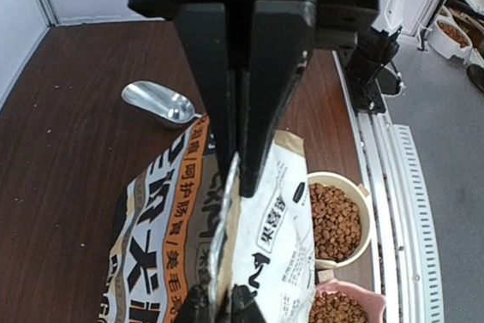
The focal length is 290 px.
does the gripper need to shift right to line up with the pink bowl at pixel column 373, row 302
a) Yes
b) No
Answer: a
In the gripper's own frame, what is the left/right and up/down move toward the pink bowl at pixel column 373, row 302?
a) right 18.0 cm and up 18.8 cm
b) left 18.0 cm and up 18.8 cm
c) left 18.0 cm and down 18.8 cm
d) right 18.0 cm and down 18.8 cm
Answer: d
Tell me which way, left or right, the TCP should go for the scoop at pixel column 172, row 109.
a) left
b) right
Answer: a
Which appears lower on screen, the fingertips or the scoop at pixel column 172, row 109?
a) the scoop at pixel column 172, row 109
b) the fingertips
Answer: b
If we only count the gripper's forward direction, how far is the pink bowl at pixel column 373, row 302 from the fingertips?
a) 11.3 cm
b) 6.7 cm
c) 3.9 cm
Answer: a
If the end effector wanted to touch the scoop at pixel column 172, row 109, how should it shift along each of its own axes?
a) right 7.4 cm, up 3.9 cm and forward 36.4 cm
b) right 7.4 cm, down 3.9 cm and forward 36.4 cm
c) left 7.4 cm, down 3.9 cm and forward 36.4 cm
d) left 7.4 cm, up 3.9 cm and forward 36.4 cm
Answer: c
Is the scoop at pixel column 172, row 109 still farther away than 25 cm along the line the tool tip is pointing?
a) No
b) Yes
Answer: b
